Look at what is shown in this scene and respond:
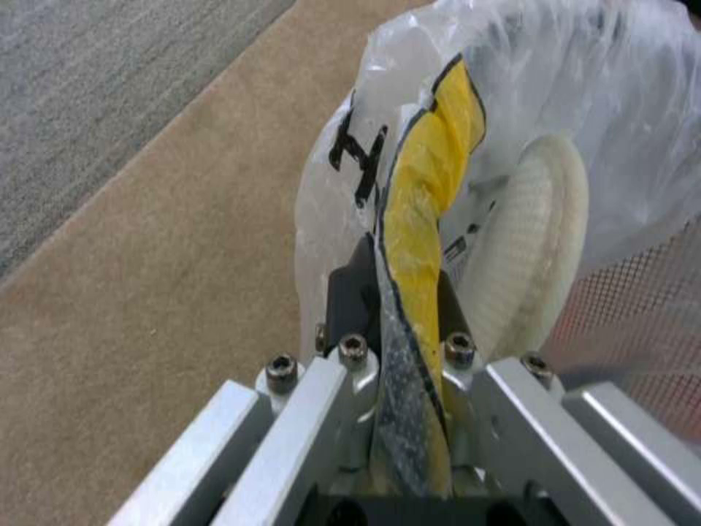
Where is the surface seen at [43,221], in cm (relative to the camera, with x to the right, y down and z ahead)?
(-36.8, -3.9, 41.6)

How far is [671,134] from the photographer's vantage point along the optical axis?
15.1cm

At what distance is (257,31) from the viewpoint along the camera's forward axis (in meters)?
0.627

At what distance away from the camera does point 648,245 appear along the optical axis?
0.184m

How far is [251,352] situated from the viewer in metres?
0.398

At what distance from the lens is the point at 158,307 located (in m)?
0.398

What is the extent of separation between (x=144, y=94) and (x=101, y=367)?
32.0cm

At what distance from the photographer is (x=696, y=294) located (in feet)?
0.597

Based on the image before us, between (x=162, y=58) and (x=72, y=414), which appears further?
(x=162, y=58)

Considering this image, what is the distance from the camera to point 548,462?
6.6cm

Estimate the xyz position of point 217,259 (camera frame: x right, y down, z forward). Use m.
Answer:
(-0.165, -0.005, 0.435)

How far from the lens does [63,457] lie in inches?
12.80

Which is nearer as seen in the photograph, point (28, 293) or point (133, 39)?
point (28, 293)

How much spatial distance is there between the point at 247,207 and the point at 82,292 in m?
0.199

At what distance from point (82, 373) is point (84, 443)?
2.15 inches

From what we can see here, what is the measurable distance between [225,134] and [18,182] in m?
0.253

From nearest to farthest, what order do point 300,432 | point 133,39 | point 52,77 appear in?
point 300,432 < point 52,77 < point 133,39
